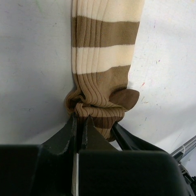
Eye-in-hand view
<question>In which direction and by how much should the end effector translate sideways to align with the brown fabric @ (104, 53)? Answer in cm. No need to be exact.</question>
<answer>right: 2 cm</answer>
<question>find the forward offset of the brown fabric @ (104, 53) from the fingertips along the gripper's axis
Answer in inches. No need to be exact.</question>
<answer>around 2 in</answer>
